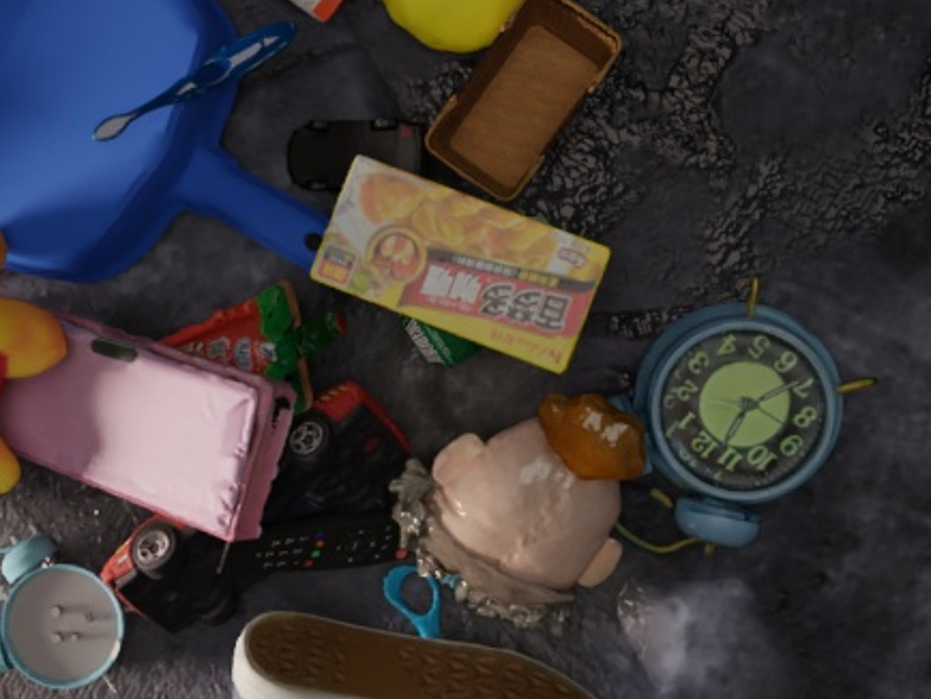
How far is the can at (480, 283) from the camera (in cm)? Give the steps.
Edges: (403, 240), (568, 295)
Physical size parallel to the image plane ≈ 10.0 cm
Apparent size = sqrt((568 - 403)^2 + (295 - 240)^2) = 174 px
Focal length ≈ 1970 px
Depth = focal length * physical size / apparent size = 1970 * 10.0 / 174 = 113.2 cm
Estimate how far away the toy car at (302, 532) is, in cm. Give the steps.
Edges: (139, 616), (397, 425)
Physical size parallel to the image plane ≈ 18.7 cm
Apparent size = sqrt((397 - 139)^2 + (616 - 425)^2) = 321 px
Depth = focal length * physical size / apparent size = 1970 * 18.7 / 321 = 114.8 cm
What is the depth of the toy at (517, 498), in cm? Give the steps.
Edges: (392, 511), (621, 511)
Physical size parallel to the image plane ≈ 12.8 cm
Apparent size = 621 - 392 = 229 px
Depth = focal length * physical size / apparent size = 1970 * 12.8 / 229 = 110.1 cm
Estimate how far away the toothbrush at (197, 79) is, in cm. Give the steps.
Edges: (101, 142), (295, 25)
Physical size parallel to the image plane ≈ 12.9 cm
Apparent size = sqrt((295 - 101)^2 + (142 - 25)^2) = 227 px
Depth = focal length * physical size / apparent size = 1970 * 12.9 / 227 = 112.0 cm
